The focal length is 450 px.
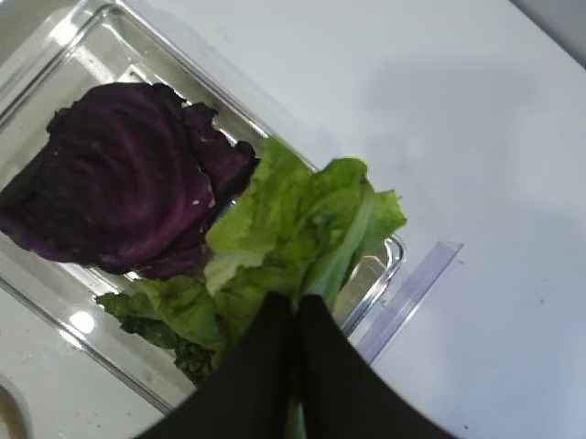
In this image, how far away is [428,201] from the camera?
284 millimetres

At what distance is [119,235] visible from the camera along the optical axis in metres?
0.221

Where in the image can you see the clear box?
(384,265)

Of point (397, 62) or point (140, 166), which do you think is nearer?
point (140, 166)

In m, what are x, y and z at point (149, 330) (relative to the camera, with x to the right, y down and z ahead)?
(-0.078, 0.067, 0.242)

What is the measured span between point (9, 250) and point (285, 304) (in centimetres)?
21.2

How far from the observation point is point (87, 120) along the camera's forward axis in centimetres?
22.7

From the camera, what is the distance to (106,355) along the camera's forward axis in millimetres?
255

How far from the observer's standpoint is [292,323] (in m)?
0.108

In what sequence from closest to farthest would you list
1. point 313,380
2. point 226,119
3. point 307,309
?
point 313,380 < point 307,309 < point 226,119

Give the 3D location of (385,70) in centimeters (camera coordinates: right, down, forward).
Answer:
(5.7, -8.5, 28.3)

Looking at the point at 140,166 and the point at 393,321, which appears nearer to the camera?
the point at 140,166

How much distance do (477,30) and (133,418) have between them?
317 millimetres

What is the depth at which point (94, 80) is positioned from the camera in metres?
0.259

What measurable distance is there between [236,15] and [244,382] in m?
0.247

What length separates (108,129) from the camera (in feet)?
0.730

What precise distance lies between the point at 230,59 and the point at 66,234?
13.6 cm

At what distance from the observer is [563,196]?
0.969 ft
